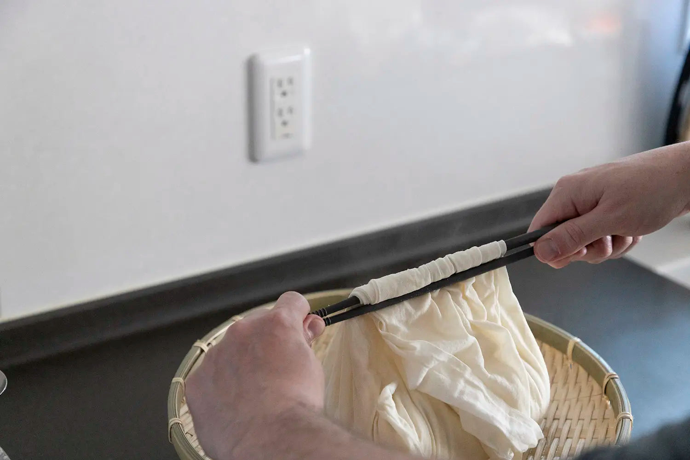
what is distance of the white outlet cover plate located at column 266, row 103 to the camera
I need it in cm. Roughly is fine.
Its depth is about 121cm.
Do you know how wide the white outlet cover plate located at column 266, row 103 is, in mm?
About 65mm across.
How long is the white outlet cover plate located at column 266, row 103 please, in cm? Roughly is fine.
I'd say 12cm.
